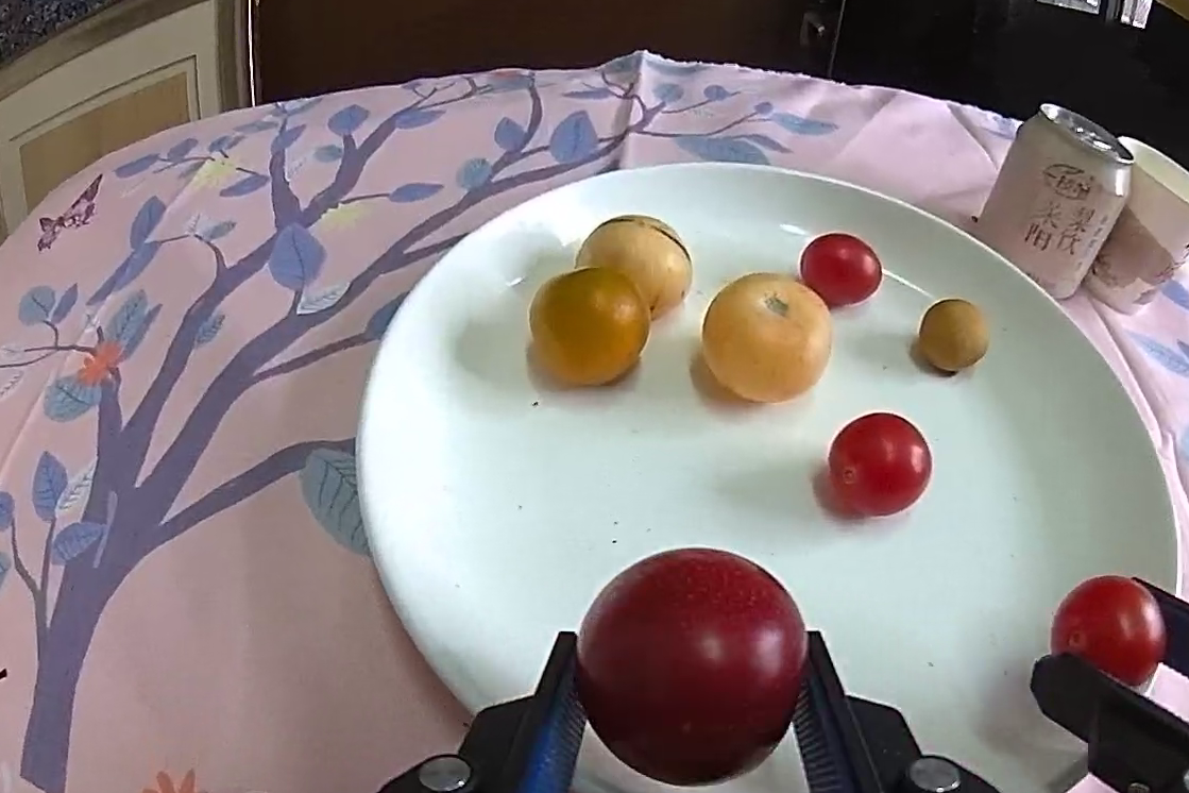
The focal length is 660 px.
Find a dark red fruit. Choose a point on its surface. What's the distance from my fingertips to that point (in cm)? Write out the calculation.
Where the fingertips would meet: pixel (686, 661), depth ≈ 13.1 cm
Dark red fruit: pixel (693, 658), depth ≈ 9.3 cm
Ahead = object depth - fingertip depth = 9.3 - 13.1 = -3.8 cm
Right of the fingertips ≈ 0.1 cm
Down from the fingertips ≈ -1.0 cm
Straight-line distance = sqrt(ahead^2 + right^2 + down^2) = sqrt((-3.8)^2 + 0.1^2 + (-1.0)^2) = 3.9 cm
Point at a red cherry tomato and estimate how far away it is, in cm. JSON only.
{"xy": [1109, 628], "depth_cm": 11.9}
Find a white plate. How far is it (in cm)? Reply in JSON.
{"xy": [592, 515], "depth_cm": 18.0}
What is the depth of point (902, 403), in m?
0.222
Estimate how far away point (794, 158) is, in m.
0.325
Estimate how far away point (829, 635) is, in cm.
16.8
